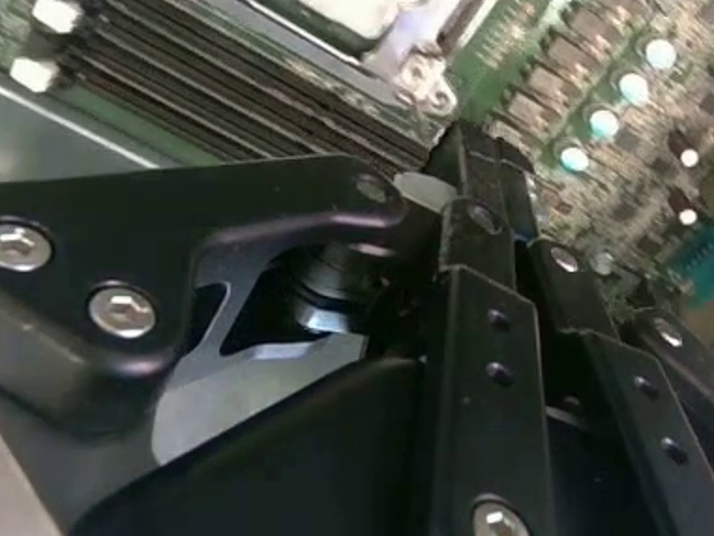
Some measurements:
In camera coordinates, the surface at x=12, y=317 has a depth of 6.8 cm.
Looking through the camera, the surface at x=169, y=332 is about 7.3 cm away.
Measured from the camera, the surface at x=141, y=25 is 21.9 cm away.
